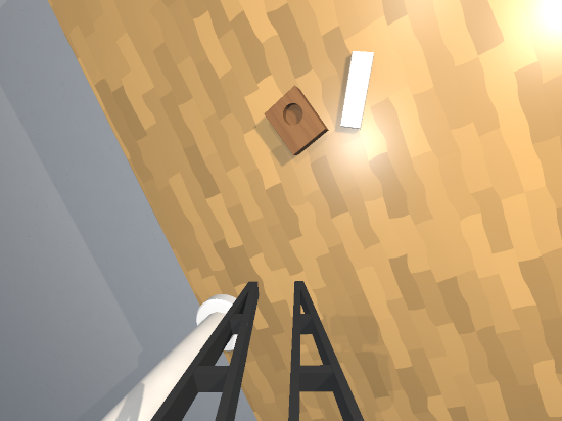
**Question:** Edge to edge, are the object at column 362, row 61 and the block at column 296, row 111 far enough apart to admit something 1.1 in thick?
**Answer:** no

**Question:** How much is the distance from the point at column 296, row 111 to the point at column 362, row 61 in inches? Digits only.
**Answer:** 3.6

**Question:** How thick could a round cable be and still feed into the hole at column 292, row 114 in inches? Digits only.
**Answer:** 1.0

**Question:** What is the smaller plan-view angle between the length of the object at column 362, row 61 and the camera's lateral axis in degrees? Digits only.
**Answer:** 83

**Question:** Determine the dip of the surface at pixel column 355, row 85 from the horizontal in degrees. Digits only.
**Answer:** 0

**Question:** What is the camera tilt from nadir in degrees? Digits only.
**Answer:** 22

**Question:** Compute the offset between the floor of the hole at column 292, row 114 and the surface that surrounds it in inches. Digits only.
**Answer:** 0.4

